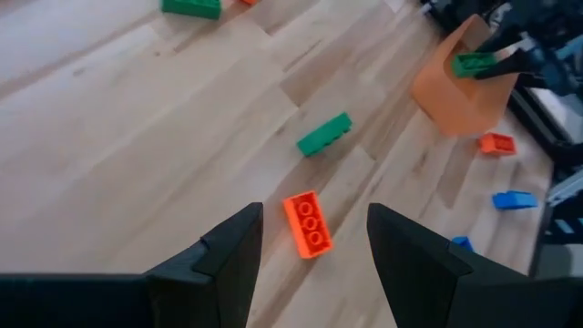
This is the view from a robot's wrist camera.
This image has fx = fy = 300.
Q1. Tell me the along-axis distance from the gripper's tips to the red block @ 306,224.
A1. Around 183 millimetres forward.

